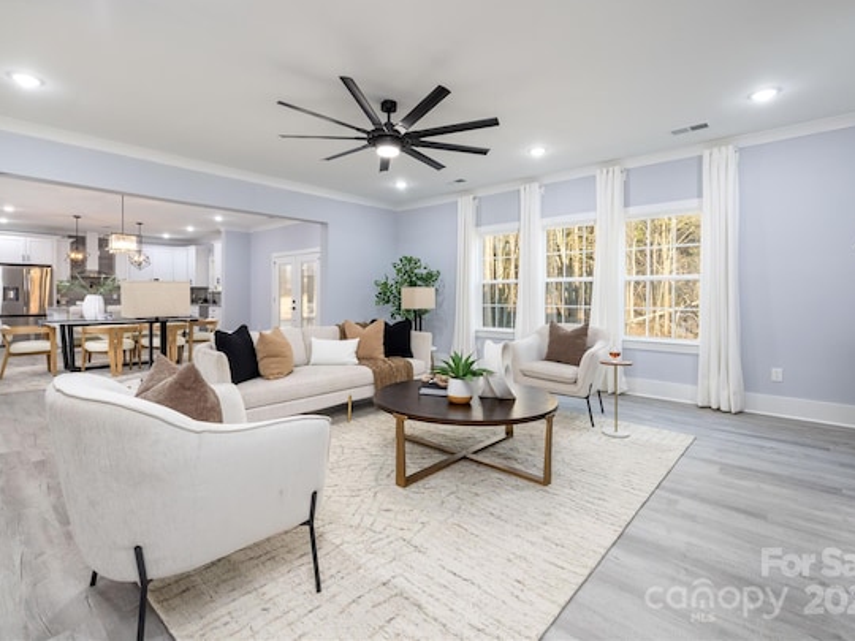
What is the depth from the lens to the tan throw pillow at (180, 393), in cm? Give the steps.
Opposite edges: (142, 385), (223, 418)
True size parallel to the image plane ~ 34.5 cm
Size in pixels = sqrt((223 - 142)**2 + (418 - 385)**2) = 87 px
Focal length ~ 430 px
Distance from the camera = focal length * true size / size in pixels = 430 * 34.5 / 87 = 170.5 cm
